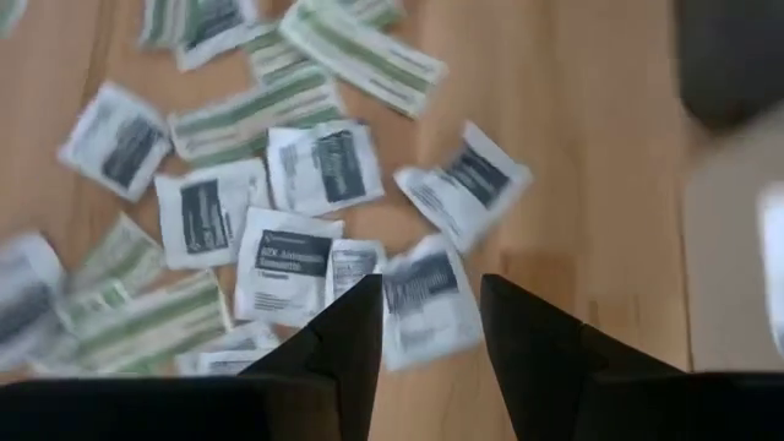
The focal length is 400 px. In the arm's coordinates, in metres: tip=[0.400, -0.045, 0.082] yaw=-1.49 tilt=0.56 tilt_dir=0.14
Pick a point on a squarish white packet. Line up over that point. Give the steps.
Squarish white packet: at (428, 298)
Spot straight below the gripper: (429, 296)
Offset right in the picture ≈ -0.001 m
Offset up in the picture ≈ -0.001 m
Picture right, in the arm's axes = (cos(yaw), sin(yaw)) = (cos(-1.49), sin(-1.49)) = (0.081, -0.997)
Picture up, in the arm's axes = (-sin(yaw), cos(yaw)) = (0.997, 0.081)
Move = offset right × picture right + offset up × picture up = -0.001 × (0.081, -0.997) + (-0.001) × (0.997, 0.081) = (-0.001, 0.001) m
Target = tip + move = (0.400, -0.045) + (-0.001, 0.001) = (0.399, -0.044) m
Length of the move = √((-0.001)² + 0.001²) = 0.001 m
Lined up before the move (within 0.02 m)? 0.001 < 0.02, so yes
